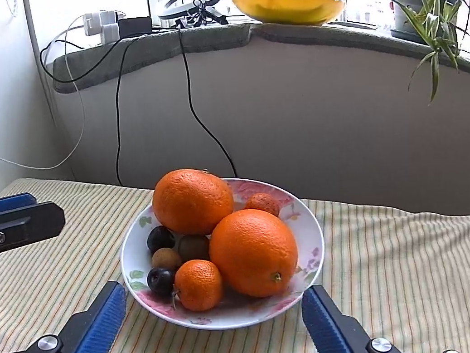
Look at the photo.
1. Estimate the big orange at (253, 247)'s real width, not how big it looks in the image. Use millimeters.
67 millimeters
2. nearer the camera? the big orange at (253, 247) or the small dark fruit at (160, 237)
the big orange
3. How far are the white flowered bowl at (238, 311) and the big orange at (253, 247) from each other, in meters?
0.050 meters
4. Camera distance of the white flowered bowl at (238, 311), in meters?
0.193 meters
